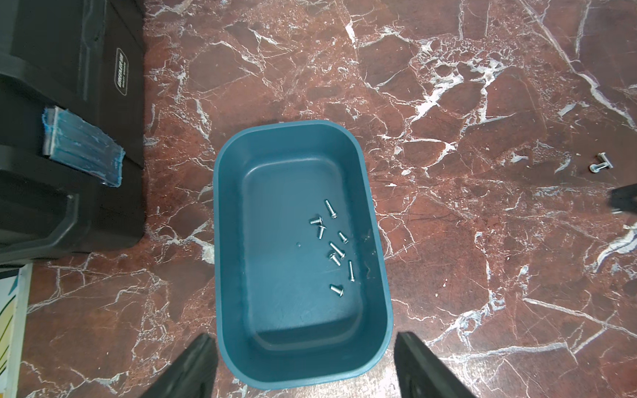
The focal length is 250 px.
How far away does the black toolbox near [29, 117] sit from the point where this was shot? Depth: 0.181 m.
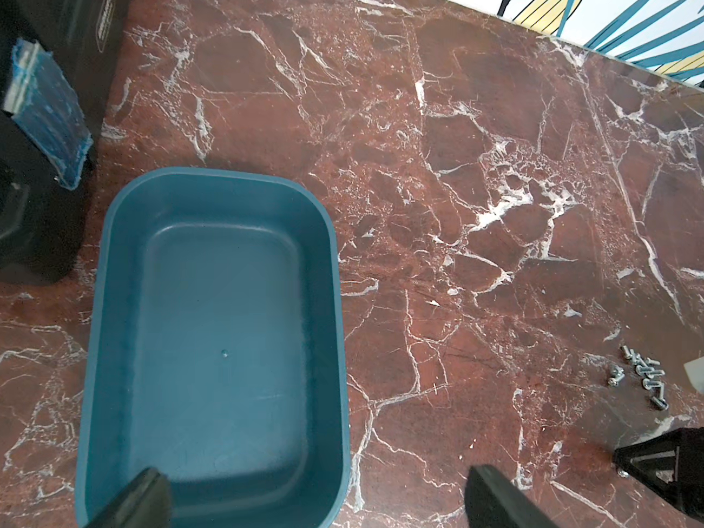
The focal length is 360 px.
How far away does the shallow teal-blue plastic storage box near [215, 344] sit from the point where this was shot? Depth: 0.288 m.
